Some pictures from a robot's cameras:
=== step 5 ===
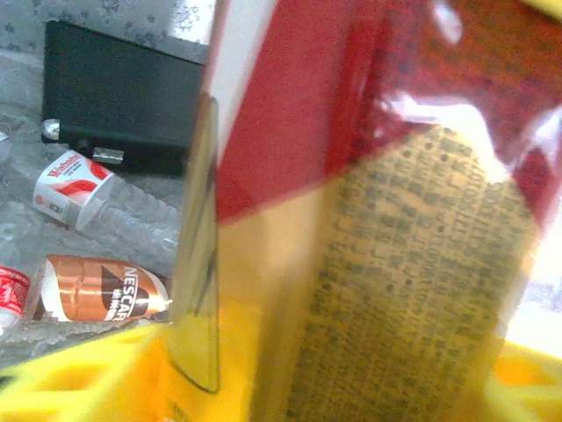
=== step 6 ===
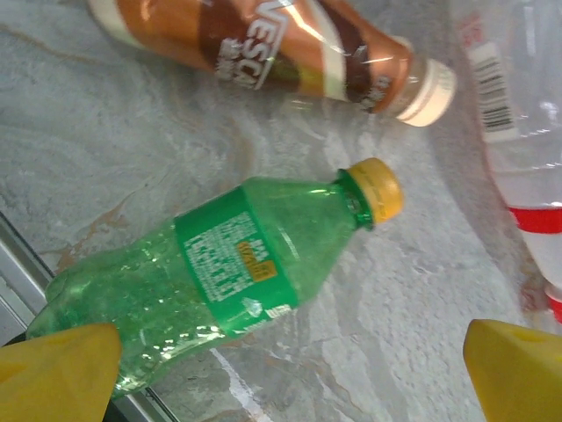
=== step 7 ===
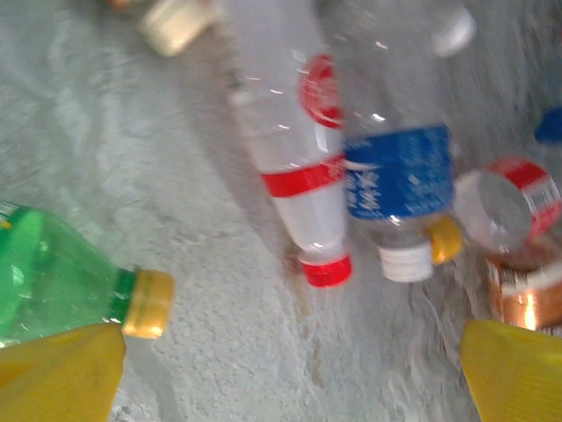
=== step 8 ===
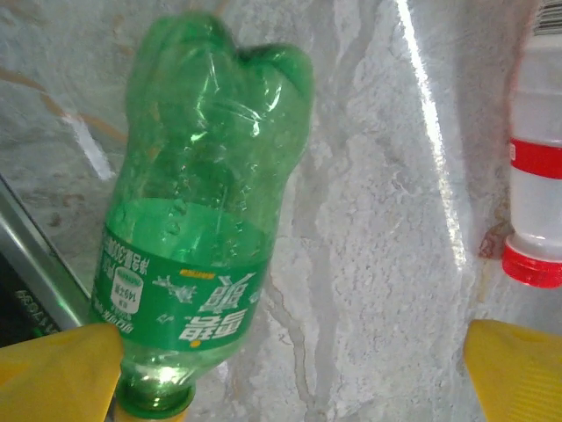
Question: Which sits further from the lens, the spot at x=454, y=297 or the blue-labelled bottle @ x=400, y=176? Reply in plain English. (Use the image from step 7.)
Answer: Of the blue-labelled bottle @ x=400, y=176 and the spot at x=454, y=297, the one farther from the camera is the spot at x=454, y=297.

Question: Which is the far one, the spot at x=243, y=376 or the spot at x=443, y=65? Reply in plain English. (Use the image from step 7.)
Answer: Between the spot at x=243, y=376 and the spot at x=443, y=65, the object deeper in the scene is the spot at x=443, y=65.

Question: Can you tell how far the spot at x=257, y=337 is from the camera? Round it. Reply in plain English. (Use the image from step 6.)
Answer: The spot at x=257, y=337 sits 19 centimeters from the camera.

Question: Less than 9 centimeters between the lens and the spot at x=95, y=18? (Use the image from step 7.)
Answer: no

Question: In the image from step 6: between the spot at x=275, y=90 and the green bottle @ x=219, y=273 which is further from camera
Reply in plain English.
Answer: Out of the spot at x=275, y=90 and the green bottle @ x=219, y=273, the one further from the camera is the spot at x=275, y=90.

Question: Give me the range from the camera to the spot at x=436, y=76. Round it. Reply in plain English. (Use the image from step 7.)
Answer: From the lens, the spot at x=436, y=76 is about 26 centimeters away.

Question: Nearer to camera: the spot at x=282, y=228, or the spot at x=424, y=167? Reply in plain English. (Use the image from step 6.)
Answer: The spot at x=282, y=228 and the spot at x=424, y=167 differ in depth, and the closer of them is the spot at x=282, y=228.

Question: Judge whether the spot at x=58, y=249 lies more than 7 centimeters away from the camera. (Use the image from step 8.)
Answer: yes

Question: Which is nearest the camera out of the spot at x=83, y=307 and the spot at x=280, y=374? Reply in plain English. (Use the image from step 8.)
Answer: Of the spot at x=280, y=374 and the spot at x=83, y=307, the one nearer the lens is the spot at x=83, y=307.

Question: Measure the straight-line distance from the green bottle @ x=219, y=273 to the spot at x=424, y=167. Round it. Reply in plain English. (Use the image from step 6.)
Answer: A straight line from the green bottle @ x=219, y=273 to the spot at x=424, y=167 would be 13 centimeters long.

